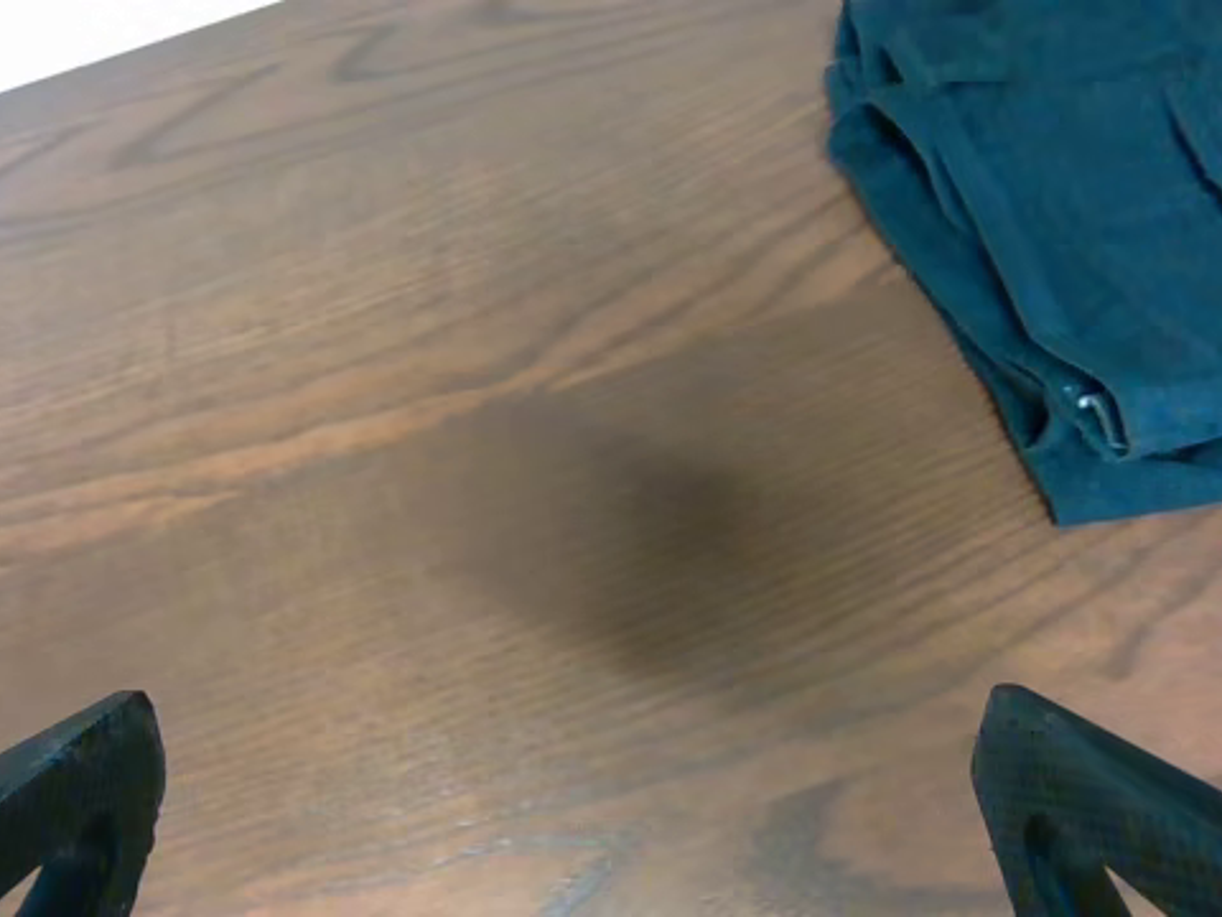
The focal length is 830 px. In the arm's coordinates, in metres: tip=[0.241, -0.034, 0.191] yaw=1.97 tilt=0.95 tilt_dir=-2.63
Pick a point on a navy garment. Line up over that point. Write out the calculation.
Navy garment: pixel (1111, 154)
Spot straight below the gripper: (658, 861)
Gap right in the picture ≈ 0.202 m
Gap up in the picture ≈ 0.262 m
Picture right, in the arm's axes = (cos(yaw), sin(yaw)) = (cos(1.97), sin(1.97)) = (-0.389, 0.921)
Picture up, in the arm's axes = (-sin(yaw), cos(yaw)) = (-0.921, -0.389)
Move = gap right · picture right + gap up · picture up = 0.202 · (-0.389, 0.921) + 0.262 · (-0.921, -0.389) = (-0.320, 0.084) m
Target = tip + move = (0.241, -0.034) + (-0.320, 0.084) = (-0.079, 0.050) m
Length of the move = √((-0.320)² + 0.084²) = 0.331 m
Lined up before the move (within 0.02 m)? 0.331 ≥ 0.02, so no
